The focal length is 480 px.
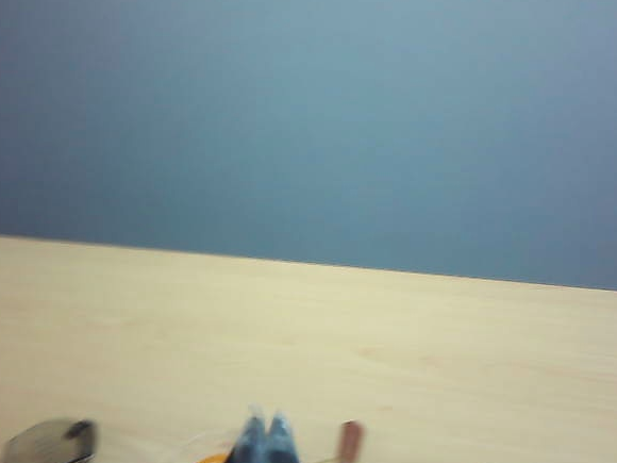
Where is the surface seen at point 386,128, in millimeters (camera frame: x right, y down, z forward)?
(104, -137, 644)

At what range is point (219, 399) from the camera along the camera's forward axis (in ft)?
1.627

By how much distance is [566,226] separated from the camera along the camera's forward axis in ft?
2.115

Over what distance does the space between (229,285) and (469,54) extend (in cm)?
43.9

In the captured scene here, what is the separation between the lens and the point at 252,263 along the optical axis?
0.756m

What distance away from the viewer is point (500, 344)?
56.0cm

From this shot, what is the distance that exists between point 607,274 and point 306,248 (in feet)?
1.385

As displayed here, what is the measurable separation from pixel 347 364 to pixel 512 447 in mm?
181

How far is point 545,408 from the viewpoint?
18.56 inches

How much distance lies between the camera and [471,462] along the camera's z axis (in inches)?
16.45

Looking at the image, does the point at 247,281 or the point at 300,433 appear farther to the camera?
the point at 247,281

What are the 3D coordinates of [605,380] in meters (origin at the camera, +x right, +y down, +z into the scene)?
(0.311, 0.156, 0.503)

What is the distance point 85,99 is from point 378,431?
2.018 ft

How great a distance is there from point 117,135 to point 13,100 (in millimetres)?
175

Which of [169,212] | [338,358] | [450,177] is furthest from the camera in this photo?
[169,212]

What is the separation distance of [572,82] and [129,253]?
2.238 feet

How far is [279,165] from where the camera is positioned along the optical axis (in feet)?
2.296

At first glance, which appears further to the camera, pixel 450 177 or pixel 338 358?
pixel 450 177

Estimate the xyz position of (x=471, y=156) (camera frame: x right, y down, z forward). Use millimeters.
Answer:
(215, -98, 637)

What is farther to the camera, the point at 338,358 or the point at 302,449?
the point at 338,358

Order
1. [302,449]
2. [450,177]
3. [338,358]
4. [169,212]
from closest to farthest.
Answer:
[302,449] → [338,358] → [450,177] → [169,212]

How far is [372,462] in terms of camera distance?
1.382ft

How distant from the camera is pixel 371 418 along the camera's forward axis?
1.527ft
